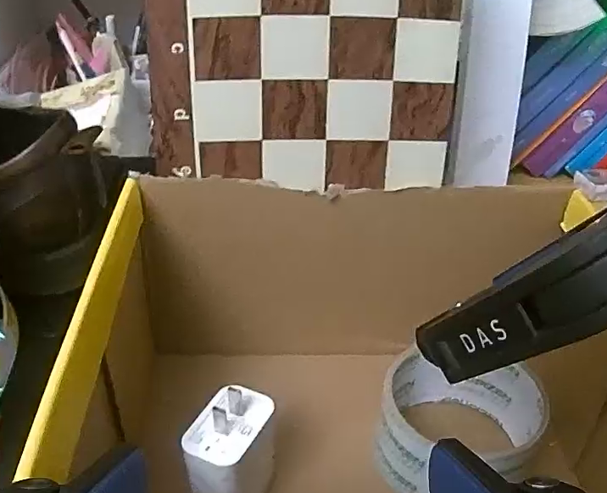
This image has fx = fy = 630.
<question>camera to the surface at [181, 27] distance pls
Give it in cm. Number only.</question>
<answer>27.5</answer>
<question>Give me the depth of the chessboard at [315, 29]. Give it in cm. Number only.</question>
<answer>27.9</answer>
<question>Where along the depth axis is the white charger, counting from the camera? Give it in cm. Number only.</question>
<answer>25.0</answer>
